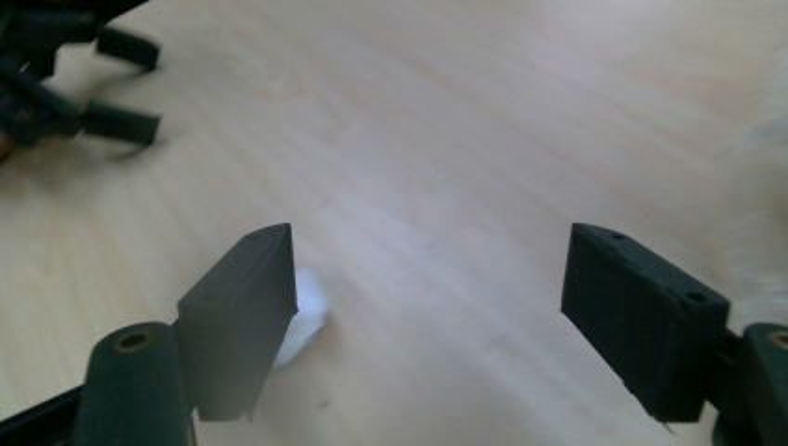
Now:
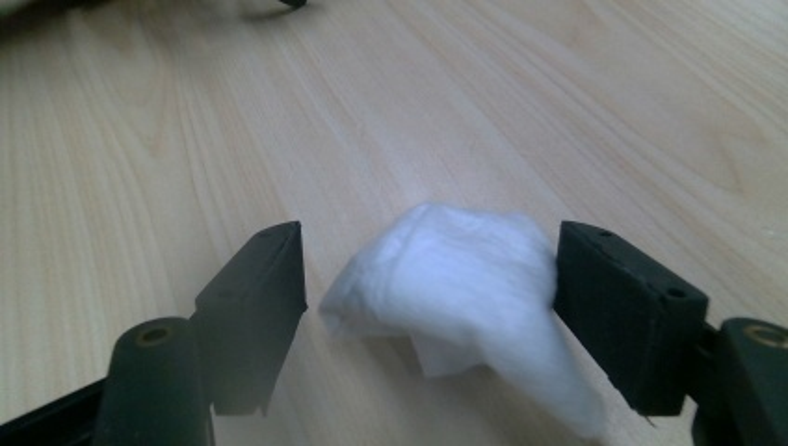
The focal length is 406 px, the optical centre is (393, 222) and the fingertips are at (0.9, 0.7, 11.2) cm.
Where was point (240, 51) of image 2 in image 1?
[109, 184]
